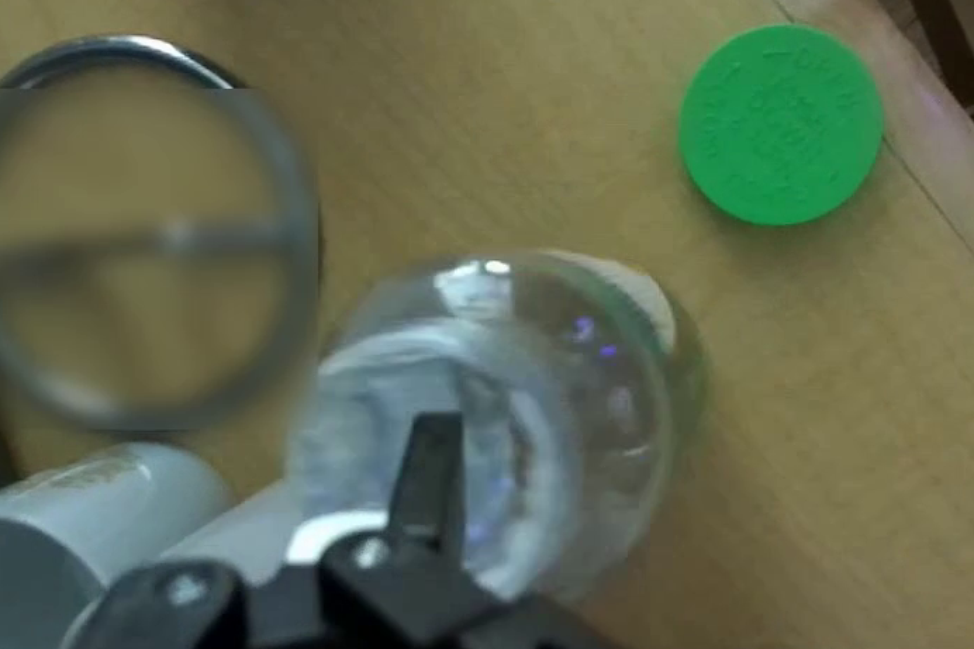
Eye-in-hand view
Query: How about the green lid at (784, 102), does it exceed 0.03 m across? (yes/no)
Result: yes
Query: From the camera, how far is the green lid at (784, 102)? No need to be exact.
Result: 30 cm
